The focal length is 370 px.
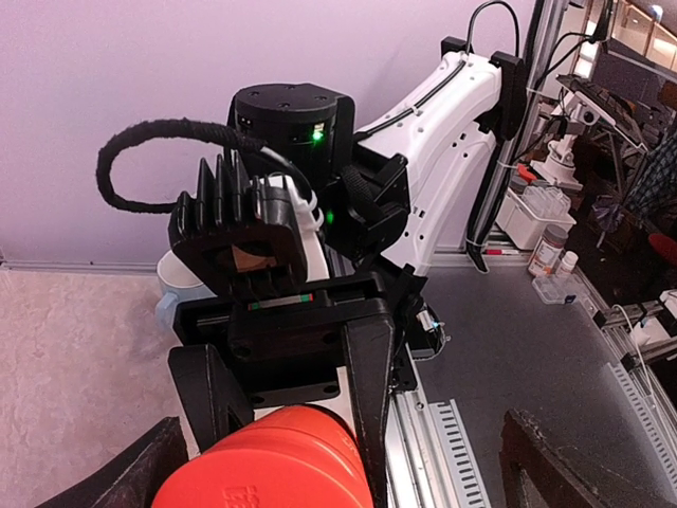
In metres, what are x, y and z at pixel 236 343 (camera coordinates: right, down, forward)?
(-0.044, 0.038, 0.152)

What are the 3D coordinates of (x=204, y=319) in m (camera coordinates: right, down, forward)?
(-0.063, 0.030, 0.165)

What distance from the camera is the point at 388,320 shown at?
5.94 inches

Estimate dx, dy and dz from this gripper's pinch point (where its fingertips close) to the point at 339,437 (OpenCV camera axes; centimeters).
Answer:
(-0.1, 0.9, 1.9)

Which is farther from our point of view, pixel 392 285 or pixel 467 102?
pixel 392 285

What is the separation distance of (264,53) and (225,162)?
450 mm

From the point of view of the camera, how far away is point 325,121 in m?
0.189

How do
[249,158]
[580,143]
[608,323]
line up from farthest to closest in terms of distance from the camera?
1. [580,143]
2. [608,323]
3. [249,158]

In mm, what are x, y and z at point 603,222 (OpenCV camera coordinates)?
(2165, -262, 2536)

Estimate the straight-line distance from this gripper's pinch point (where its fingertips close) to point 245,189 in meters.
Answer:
0.073

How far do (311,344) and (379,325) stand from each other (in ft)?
0.105

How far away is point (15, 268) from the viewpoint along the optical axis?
536 mm

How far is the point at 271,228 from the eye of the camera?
3.85 inches

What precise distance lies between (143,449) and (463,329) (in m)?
0.567

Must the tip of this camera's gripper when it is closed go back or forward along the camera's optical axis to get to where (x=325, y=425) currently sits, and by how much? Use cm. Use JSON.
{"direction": "forward", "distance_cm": 2.1}

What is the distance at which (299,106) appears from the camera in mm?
184

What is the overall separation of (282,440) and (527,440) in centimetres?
6.1

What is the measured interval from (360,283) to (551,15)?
0.581 meters

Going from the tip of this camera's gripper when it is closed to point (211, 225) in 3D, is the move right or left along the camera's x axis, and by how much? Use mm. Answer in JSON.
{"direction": "left", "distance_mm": 35}

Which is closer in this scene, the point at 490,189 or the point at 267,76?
the point at 267,76

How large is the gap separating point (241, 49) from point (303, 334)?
455mm

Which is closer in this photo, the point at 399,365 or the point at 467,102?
the point at 467,102

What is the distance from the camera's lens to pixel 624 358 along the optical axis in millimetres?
537

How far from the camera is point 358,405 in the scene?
13.3 cm

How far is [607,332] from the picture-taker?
1.981 ft

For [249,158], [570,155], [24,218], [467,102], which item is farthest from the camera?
[570,155]

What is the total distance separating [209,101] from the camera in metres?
0.495
